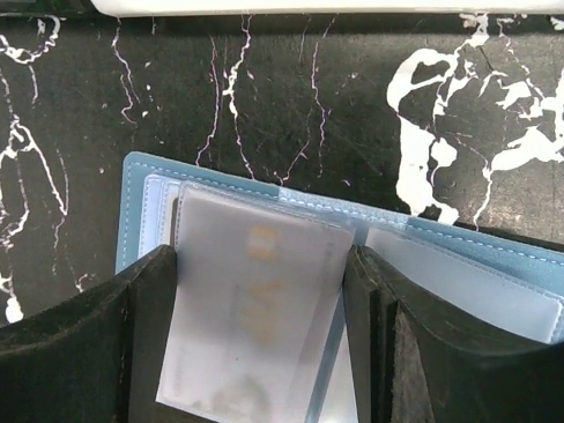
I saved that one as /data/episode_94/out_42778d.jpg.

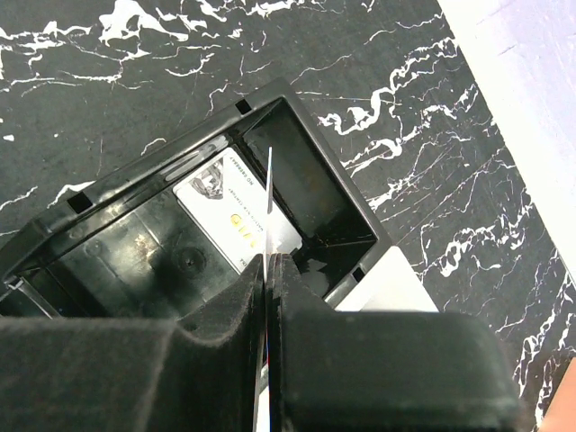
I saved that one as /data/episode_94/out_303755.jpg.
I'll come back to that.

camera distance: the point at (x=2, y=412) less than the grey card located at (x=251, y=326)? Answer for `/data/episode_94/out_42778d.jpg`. Yes.
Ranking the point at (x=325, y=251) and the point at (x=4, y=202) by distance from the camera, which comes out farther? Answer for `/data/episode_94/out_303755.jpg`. The point at (x=325, y=251).
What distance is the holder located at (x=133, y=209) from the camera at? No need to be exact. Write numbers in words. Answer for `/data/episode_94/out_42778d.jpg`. Seventeen centimetres.
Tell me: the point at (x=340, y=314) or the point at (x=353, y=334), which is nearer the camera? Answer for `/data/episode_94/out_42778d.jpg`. The point at (x=353, y=334).
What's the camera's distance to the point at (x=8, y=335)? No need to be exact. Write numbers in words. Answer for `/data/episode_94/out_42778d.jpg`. Seven centimetres.
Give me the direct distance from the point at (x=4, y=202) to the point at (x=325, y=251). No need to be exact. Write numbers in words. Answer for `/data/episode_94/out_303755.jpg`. Nineteen centimetres.
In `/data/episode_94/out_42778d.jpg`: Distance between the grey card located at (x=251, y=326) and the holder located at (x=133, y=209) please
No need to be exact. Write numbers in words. Six centimetres.
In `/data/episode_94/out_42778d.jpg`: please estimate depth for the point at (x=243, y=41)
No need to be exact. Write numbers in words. Fourteen centimetres.
